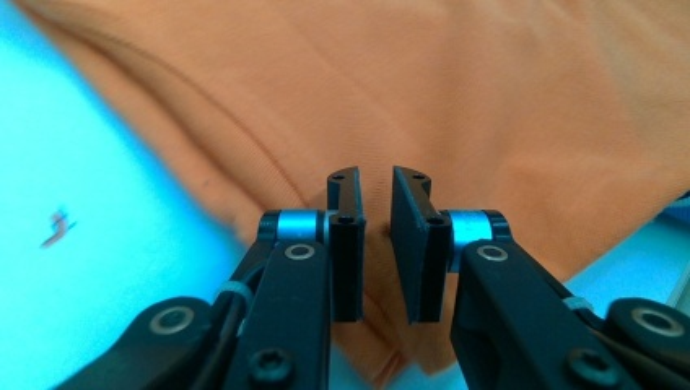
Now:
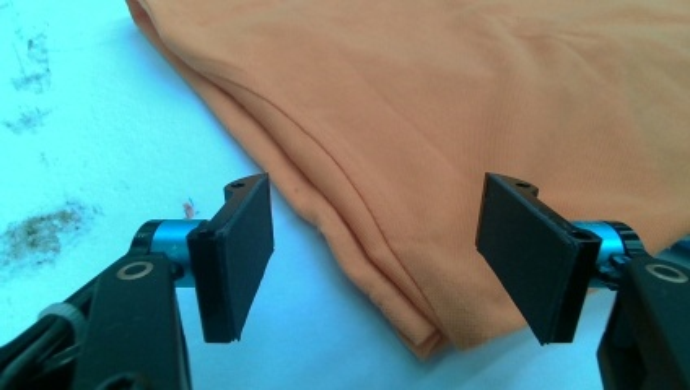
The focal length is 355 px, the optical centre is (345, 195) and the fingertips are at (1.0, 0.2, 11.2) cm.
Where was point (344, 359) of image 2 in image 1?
out of view
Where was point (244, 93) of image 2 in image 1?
[126, 51]
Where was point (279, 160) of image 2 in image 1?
[181, 142]
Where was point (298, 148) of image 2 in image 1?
[206, 125]
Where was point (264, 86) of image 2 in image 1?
[153, 40]
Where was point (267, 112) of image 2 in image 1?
[160, 77]
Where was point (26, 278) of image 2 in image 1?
out of view
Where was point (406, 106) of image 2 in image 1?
[344, 57]
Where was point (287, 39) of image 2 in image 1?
out of view
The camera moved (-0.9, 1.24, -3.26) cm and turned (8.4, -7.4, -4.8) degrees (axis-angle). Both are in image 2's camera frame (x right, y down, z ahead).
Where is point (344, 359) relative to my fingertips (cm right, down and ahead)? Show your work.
Same point in image 1: out of view, so can't triangulate
Depth by eye ≈ 11.8 cm
Right of the camera = (x − centre x) × depth ÷ focal length = (344 − 345) × 11.8 ÷ 355 = 0.0 cm
Down from the camera = (y − centre y) × depth ÷ focal length = (359 − 195) × 11.8 ÷ 355 = 5.5 cm
Offset = (right, down, depth) − fingertips = (0.0, 5.5, 11.8) − (1.0, 0.2, 11.2) = (-1.0, 5.3, 0.6) cm
Between the fingers? no
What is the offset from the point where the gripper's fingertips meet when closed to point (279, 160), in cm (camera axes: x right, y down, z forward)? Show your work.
Same point in image 1: (181, 142)
Lens distortion: small
Without the rotation = (181, 142) rotated by (-8.4, 7.4, 4.8) degrees = (238, 185)
Disparity in x = 238 − 279 = -41 px
Pixels from centre = 238 − 345 = -107 px
Depth = (focal length × move right − pixels from centre × move ahead) ÷ disparity = (355 × (-0.9) − (-107) × (-3.26)) ÷ (-41) = (-319.5 − 348.82) ÷ (-41) = -668.32 ÷ (-41) = 16.3 cm
Right of the camera = (x − centre x) × depth ÷ focal length = (279 − 345) × 16.3 ÷ 355 = -3.0 cm
Down from the camera = (y − centre y) × depth ÷ focal length = (160 − 195) × 16.3 ÷ 355 = -1.6 cm
Offset = (right, down, depth) − fingertips = (-3.0, -1.6, 16.3) − (1.0, 0.2, 11.2) = (-4.0, -1.8, 5.1) cm
Between the fingers? no
